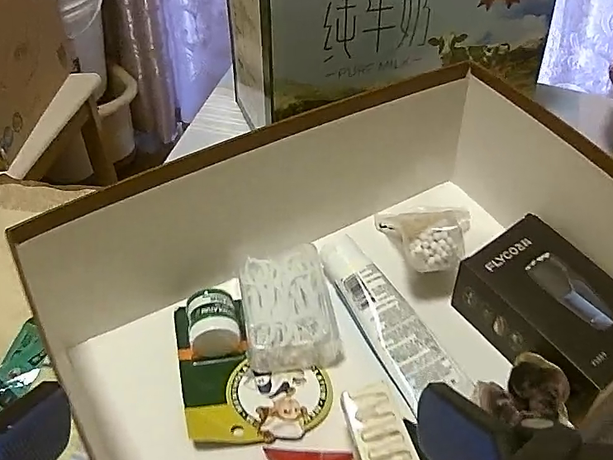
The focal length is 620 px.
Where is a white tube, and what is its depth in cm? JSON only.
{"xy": [388, 322], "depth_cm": 38.5}
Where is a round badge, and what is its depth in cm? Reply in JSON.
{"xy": [258, 395], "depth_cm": 37.0}
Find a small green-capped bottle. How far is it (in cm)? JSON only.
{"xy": [211, 322], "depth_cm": 37.6}
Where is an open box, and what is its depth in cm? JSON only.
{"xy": [571, 145], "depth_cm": 36.2}
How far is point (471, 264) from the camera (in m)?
0.38
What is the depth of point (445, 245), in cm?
38.8
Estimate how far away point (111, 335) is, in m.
0.41
